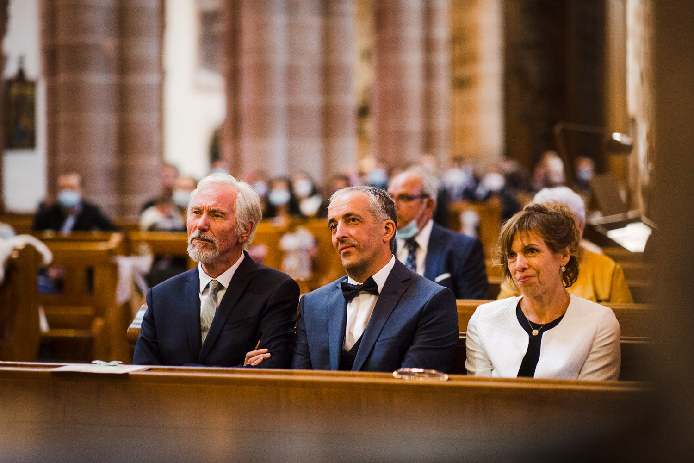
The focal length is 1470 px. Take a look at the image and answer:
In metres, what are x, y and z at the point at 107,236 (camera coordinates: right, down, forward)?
(-2.48, 0.06, 15.22)

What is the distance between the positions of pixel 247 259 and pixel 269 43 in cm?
1974

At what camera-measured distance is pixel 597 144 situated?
3747cm

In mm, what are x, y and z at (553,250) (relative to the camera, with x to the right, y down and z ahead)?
(732, 67, 5227)

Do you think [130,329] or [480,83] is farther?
[480,83]

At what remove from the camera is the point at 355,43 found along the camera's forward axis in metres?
38.3

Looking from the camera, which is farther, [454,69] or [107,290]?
[454,69]

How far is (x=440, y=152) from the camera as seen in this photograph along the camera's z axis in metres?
34.0

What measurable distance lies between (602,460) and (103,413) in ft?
5.44

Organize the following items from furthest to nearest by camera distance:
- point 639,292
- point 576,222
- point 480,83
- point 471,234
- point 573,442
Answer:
point 480,83 > point 471,234 > point 639,292 > point 576,222 > point 573,442

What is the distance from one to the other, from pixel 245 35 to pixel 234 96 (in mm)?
1332

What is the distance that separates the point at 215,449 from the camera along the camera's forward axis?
3.55 m

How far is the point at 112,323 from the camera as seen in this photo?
512 inches

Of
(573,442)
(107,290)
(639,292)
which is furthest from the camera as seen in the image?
(107,290)

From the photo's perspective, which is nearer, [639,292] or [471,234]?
[639,292]

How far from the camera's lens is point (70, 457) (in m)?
3.65

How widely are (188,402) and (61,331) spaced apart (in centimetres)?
965

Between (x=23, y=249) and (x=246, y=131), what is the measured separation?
50.7ft

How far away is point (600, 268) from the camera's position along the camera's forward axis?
735 cm

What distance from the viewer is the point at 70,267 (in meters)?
13.5

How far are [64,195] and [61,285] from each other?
6.44ft

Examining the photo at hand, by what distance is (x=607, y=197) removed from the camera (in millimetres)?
11187

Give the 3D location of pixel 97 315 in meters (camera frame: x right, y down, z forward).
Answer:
(-2.22, 0.75, 13.06)
